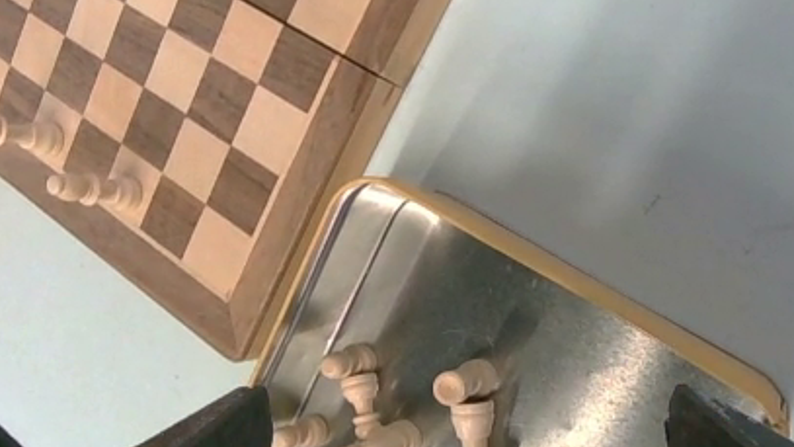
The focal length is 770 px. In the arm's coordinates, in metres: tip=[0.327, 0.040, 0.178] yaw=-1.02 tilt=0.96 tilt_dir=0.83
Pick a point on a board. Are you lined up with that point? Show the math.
Board: at (59, 20)
Going straight down, the gripper lands at: (622, 365)
Offset right in the picture ≈ -0.276 m
Offset up in the picture ≈ 0.170 m
Picture right, in the arm's axes = (cos(yaw), sin(yaw)) = (cos(-1.02), sin(-1.02)) = (0.523, -0.852)
Picture up, in the arm's axes = (-sin(yaw), cos(yaw)) = (0.852, 0.523)
Move = offset right × picture right + offset up × picture up = -0.276 × (0.523, -0.852) + 0.170 × (0.852, 0.523) = (0.000, 0.324) m
Target = tip + move = (0.327, 0.040) + (0.000, 0.324) = (0.327, 0.364) m
Length of the move = √(0.000² + 0.324²) = 0.324 m
Lined up (within 0.02 m)? 0.324 ≥ 0.02, so no
